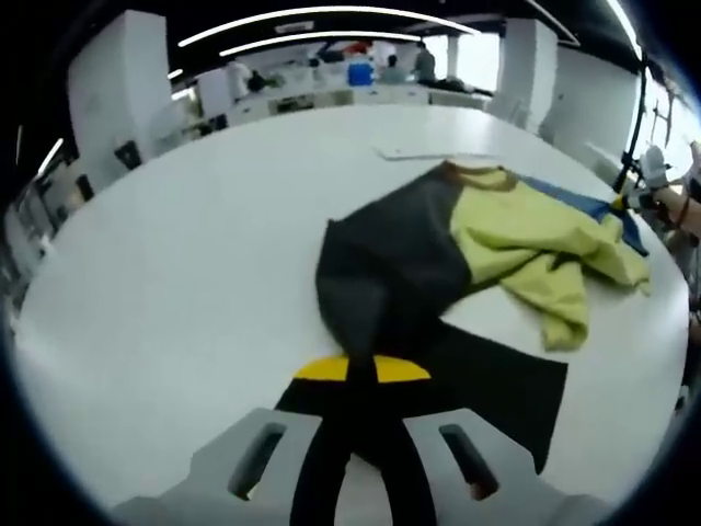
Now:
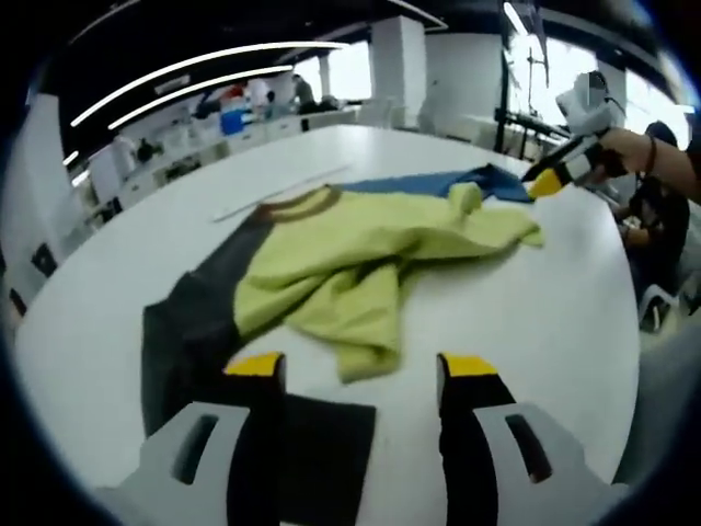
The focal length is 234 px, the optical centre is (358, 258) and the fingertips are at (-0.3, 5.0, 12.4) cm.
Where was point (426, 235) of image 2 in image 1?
[605, 250]
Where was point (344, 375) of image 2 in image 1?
[549, 342]
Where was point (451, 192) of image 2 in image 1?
[606, 220]
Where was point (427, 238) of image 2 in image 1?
[604, 253]
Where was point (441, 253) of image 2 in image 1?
[605, 269]
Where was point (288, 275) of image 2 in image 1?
[509, 240]
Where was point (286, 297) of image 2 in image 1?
[508, 260]
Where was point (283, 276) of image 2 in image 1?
[503, 239]
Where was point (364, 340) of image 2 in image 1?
[572, 317]
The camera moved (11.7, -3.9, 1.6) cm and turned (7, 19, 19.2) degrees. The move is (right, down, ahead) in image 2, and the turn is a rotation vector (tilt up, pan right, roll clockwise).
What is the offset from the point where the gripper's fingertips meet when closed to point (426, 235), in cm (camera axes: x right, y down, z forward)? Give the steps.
In image 1: (605, 250)
Lens distortion: too large to triangulate
Depth by eye: about 18.3 cm
Right of the camera: about 5.5 cm
Down from the camera: about -1.9 cm
From the fingertips = (right, down, depth) - fingertips = (5.5, -1.9, 18.3) - (-0.3, 5.0, 12.4) = (5.8, -6.9, 5.9) cm
If I closed now, would that point be between the fingertips? no
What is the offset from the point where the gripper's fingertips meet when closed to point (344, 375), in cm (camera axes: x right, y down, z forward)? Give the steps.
In image 1: (549, 342)
Lens distortion: too large to triangulate
Depth by eye: about 13.4 cm
Right of the camera: about -0.9 cm
Down from the camera: about 7.4 cm
From the fingertips = (right, down, depth) - fingertips = (-0.9, 7.4, 13.4) - (-0.3, 5.0, 12.4) = (-0.6, 2.4, 1.0) cm
If I closed now, would that point be between the fingertips? no
